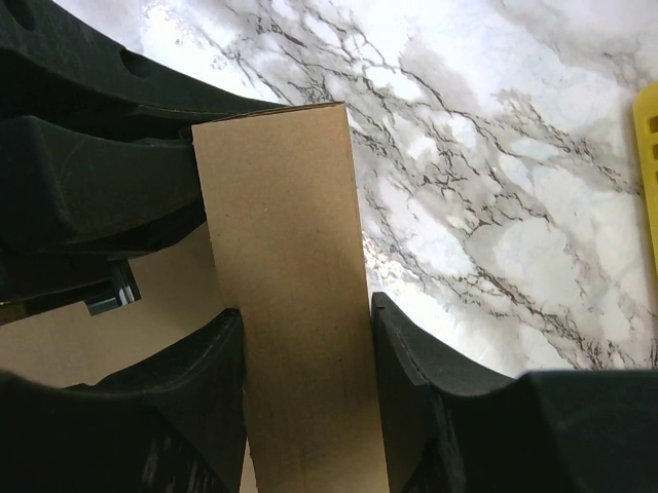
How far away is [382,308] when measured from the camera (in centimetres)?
12.4

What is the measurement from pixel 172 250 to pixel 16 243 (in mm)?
152

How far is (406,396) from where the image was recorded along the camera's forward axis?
0.079 m

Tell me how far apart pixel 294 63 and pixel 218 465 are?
0.197 m

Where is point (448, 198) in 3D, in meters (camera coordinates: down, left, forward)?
(-0.029, -0.067, 0.232)

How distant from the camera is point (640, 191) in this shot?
242mm

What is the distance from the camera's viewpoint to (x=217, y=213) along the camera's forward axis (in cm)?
11.3

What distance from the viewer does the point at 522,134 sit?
233 millimetres

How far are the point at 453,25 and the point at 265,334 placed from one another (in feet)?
0.668

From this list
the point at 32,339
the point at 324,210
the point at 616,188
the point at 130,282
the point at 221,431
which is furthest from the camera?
the point at 616,188

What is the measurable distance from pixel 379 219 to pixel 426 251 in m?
0.033

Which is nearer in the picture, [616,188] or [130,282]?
[130,282]

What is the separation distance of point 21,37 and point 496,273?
23.2 cm

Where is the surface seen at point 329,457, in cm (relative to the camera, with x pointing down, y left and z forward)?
(6.8, 0.1, 13.1)

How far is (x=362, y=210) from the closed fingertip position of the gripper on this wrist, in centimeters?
9.2

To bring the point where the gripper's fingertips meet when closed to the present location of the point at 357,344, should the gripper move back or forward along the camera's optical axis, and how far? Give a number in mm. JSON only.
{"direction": "back", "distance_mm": 23}

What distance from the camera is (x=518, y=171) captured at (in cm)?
23.4

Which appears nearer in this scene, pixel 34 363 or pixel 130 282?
pixel 130 282

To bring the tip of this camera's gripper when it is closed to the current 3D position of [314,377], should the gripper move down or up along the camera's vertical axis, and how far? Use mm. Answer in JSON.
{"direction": "down", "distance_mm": 20}

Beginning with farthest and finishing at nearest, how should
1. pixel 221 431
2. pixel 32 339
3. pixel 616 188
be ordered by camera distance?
pixel 616 188, pixel 32 339, pixel 221 431

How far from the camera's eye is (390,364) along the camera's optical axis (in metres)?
0.101

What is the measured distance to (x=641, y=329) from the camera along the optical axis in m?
0.249

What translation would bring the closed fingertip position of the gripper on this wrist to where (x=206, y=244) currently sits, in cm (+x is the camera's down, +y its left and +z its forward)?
(-2.2, 6.2, 7.0)

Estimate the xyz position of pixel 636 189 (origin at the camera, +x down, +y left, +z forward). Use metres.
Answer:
(-0.036, -0.185, 0.242)

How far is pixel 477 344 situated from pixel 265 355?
0.530ft

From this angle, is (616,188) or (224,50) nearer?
(224,50)

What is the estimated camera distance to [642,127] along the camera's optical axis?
22.2cm
